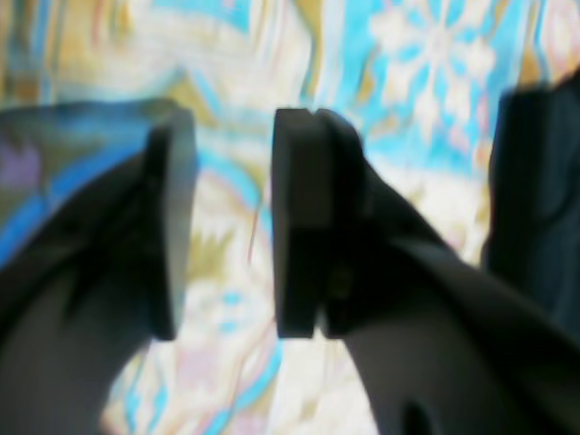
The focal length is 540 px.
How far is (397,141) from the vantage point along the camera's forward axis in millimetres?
179

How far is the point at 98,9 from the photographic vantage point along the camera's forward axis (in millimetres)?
119

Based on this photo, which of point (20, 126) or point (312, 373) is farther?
point (312, 373)

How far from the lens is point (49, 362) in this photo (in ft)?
0.219

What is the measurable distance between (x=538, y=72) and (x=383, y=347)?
0.574 ft

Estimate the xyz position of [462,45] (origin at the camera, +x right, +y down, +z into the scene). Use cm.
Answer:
(6.0, -6.1, 19.0)

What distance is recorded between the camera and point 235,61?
141 mm

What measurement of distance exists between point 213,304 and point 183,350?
0.047 feet

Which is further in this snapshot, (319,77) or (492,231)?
(492,231)

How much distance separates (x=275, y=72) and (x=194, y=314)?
2.75 inches

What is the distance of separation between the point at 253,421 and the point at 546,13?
0.188 m

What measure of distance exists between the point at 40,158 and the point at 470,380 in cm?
9.8

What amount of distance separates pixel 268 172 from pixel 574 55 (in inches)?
6.21

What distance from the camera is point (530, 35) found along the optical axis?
0.695ft

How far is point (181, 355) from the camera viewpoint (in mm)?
146

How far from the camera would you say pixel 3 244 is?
4.54 inches

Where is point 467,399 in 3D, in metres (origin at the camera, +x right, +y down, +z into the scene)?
(0.020, 0.021, 0.066)

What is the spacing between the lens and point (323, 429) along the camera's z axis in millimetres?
179

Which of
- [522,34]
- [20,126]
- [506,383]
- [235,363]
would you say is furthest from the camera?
[522,34]

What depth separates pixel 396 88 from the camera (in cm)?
17.5

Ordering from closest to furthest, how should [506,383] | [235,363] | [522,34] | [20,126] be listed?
[506,383], [20,126], [235,363], [522,34]

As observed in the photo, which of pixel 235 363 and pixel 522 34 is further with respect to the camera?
pixel 522 34

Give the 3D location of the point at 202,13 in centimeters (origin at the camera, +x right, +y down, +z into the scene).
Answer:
(-2.2, -5.2, 13.3)
